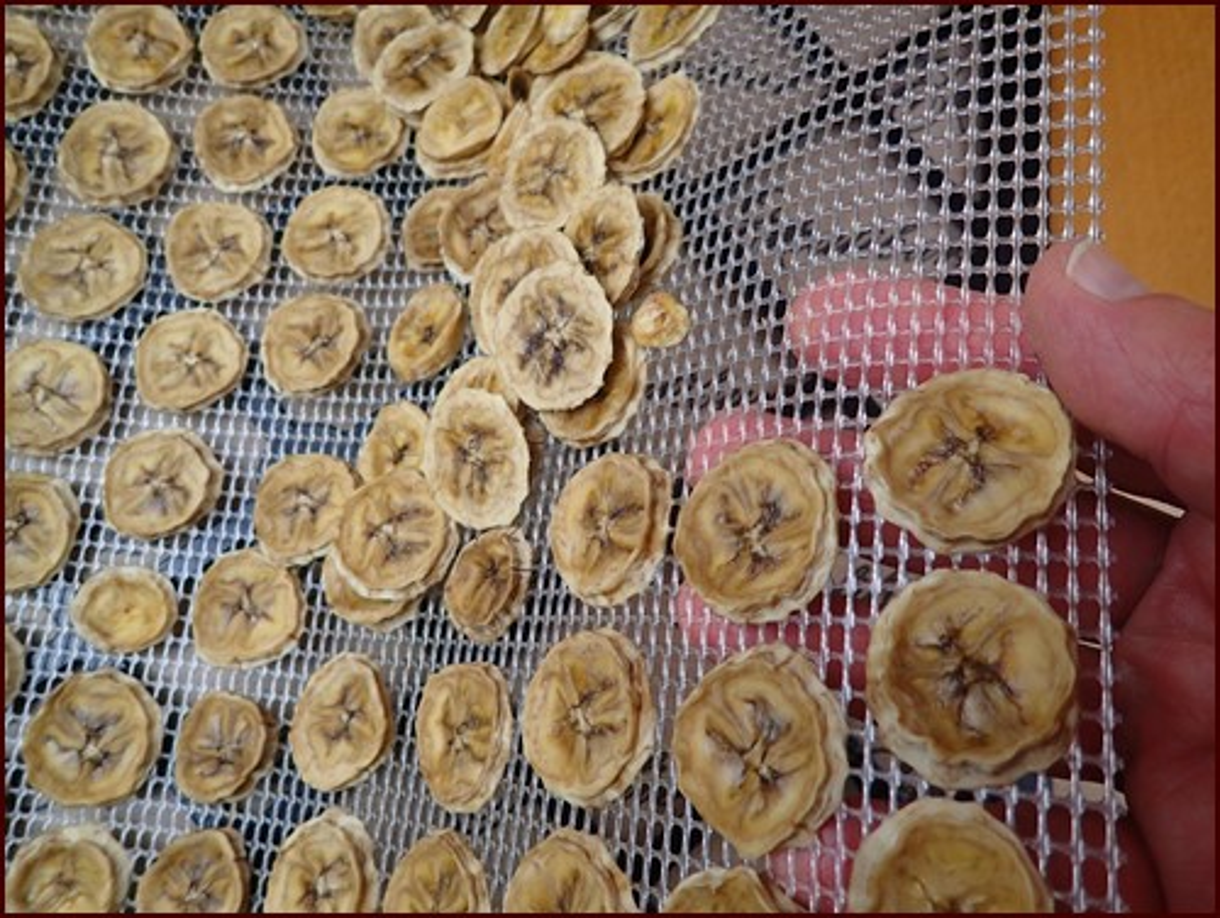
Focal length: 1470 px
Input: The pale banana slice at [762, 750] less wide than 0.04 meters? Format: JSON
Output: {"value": true}
